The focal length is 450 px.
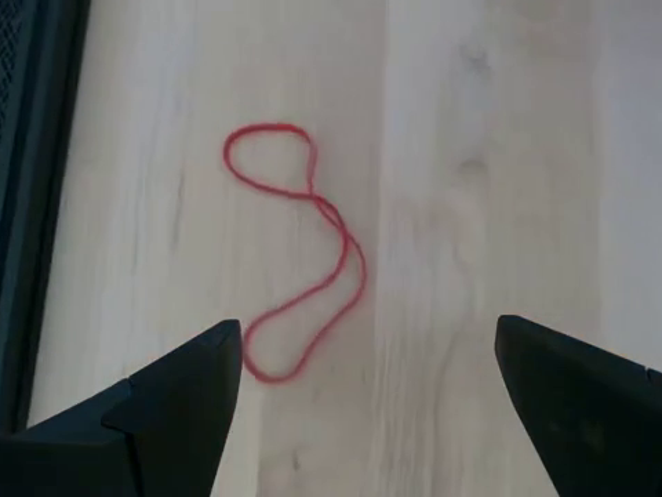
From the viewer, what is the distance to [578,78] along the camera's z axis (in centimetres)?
19.9

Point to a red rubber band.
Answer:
(345, 245)

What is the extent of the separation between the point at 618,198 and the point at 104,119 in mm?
241

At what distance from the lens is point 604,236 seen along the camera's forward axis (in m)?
0.19

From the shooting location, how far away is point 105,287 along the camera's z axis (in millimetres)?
208

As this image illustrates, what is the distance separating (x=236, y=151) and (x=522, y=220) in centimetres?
13.2

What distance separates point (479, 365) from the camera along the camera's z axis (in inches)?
7.27

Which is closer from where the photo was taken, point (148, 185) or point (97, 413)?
point (97, 413)

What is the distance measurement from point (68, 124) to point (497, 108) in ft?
0.68

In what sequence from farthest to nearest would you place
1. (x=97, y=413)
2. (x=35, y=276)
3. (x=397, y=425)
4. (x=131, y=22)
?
1. (x=131, y=22)
2. (x=35, y=276)
3. (x=397, y=425)
4. (x=97, y=413)

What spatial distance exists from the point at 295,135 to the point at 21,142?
13.2 centimetres

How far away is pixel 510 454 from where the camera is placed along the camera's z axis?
0.18 m

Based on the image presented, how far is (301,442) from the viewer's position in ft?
0.61

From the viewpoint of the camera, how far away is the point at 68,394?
0.20m

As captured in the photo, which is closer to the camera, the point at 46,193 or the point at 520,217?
the point at 520,217

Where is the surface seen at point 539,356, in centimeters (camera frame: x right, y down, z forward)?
(4.1, 2.1, 8.8)

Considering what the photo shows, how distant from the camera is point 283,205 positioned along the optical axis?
0.672 feet

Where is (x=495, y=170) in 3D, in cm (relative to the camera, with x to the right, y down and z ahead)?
(7.2, -3.4, 19.7)
